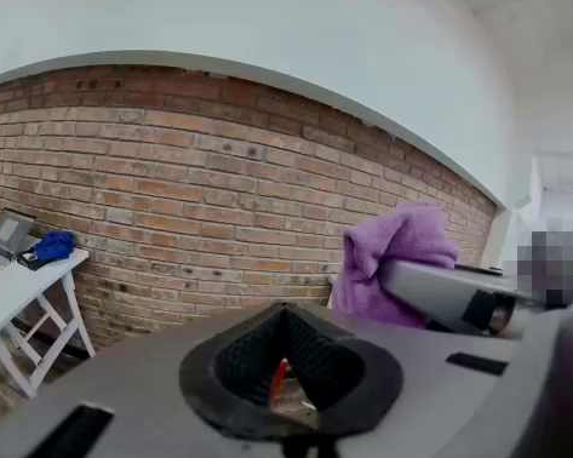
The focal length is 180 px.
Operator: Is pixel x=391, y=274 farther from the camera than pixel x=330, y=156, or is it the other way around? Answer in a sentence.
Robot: Pixel x=330, y=156 sits farther back.
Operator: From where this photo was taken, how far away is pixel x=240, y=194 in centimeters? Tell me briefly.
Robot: Roughly 60.1cm from the viewpoint.
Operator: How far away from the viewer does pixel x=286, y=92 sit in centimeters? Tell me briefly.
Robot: 54.2cm, roughly.
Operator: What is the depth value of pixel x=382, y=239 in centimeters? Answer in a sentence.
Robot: I'd say 11.0cm.
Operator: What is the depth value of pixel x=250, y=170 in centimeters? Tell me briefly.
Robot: 58.8cm or so.
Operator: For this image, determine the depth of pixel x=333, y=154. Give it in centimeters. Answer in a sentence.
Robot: The depth is 66.0cm.
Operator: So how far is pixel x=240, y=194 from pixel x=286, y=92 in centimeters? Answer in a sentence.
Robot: It comes to 39.6cm.
